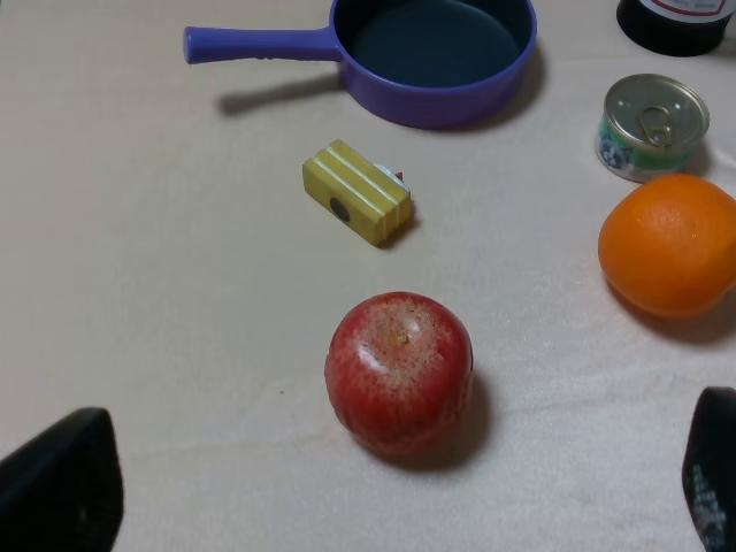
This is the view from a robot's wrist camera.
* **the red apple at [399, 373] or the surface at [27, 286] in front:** The red apple at [399, 373]
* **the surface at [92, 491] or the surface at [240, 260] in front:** The surface at [92, 491]
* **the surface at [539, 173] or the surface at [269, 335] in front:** The surface at [269, 335]
